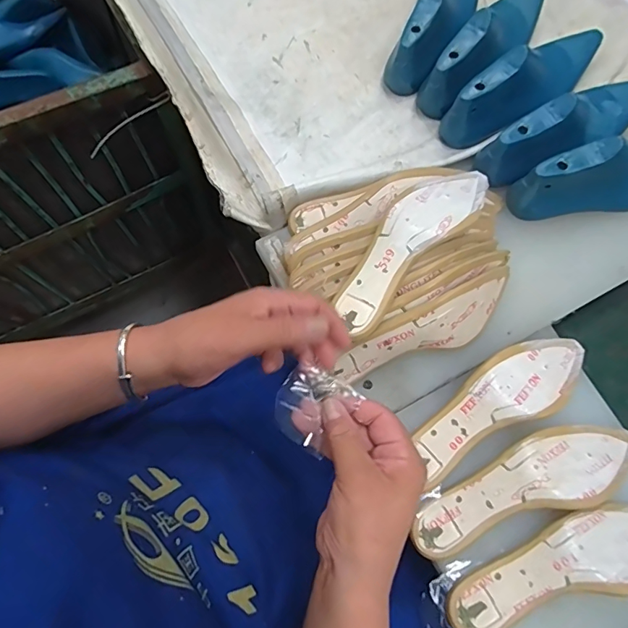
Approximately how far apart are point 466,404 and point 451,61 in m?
0.398

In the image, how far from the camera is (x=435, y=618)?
41.5 centimetres

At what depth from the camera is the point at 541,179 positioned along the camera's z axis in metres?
0.500

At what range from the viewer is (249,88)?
1.939 ft

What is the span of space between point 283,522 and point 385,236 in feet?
0.920

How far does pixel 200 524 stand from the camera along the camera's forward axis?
34.0 centimetres

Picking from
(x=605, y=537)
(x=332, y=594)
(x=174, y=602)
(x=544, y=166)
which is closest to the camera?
(x=174, y=602)

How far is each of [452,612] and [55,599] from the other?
346mm

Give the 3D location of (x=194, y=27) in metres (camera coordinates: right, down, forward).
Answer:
(-0.162, -0.390, 0.620)

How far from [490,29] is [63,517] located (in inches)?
24.83

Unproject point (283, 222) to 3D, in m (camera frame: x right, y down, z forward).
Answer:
(-0.036, -0.107, 0.532)

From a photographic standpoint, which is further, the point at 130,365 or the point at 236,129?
the point at 236,129

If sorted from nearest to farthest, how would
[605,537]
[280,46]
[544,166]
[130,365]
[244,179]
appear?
[130,365] < [605,537] < [544,166] < [244,179] < [280,46]

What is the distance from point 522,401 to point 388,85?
423 mm

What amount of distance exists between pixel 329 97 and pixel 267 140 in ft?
0.358

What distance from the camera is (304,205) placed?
524mm

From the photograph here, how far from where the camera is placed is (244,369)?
51.8 centimetres

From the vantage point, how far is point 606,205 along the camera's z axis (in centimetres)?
54.7

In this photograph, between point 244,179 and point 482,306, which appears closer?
point 482,306

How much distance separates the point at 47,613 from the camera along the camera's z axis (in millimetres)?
193

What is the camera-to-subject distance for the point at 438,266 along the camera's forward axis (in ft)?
1.490

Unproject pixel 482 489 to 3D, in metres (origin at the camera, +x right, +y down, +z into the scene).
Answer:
(0.162, 0.169, 0.440)

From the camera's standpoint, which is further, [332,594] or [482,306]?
[482,306]
